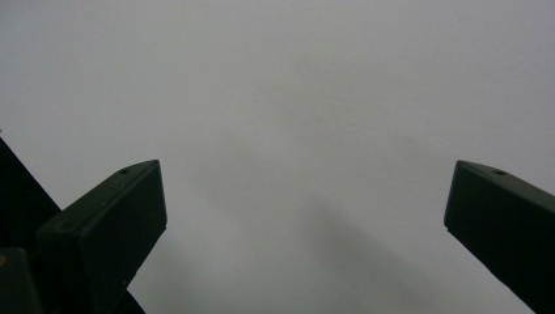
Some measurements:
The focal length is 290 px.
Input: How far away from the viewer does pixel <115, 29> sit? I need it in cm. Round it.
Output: about 23 cm
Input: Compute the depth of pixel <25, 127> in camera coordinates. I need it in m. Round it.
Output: about 0.20 m
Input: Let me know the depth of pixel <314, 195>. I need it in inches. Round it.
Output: about 6 in
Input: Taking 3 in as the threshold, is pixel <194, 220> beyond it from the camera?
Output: yes
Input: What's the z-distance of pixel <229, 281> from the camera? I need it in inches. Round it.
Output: about 6 in
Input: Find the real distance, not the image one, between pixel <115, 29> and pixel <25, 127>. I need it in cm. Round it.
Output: about 10 cm
